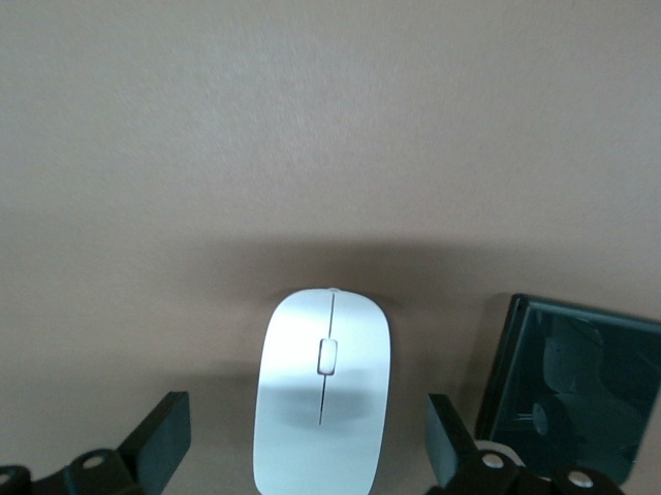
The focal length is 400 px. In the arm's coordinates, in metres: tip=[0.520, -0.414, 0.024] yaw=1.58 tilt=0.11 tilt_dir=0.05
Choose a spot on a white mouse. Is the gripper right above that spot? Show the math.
White mouse: pixel (324, 407)
Spot straight below the gripper: (310, 387)
Gap right in the picture ~ 0.007 m
Gap up in the picture ~ -0.010 m
Picture right, in the arm's axes = (cos(yaw), sin(yaw)) = (cos(1.58), sin(1.58)) = (-0.009, 1.000)
Picture up, in the arm's axes = (-sin(yaw), cos(yaw)) = (-1.000, -0.009)
Move = gap right * picture right + gap up * picture up = 0.007 * (-0.009, 1.000) + (-0.010) * (-1.000, -0.009) = (0.010, 0.007) m
Goal = tip + move = (0.520, -0.414) + (0.010, 0.007) = (0.530, -0.407) m
Length of the move = sqrt(0.010**2 + 0.007**2) = 0.012 m
Lined up (within 0.02 m)? 0.012 < 0.02, so yes
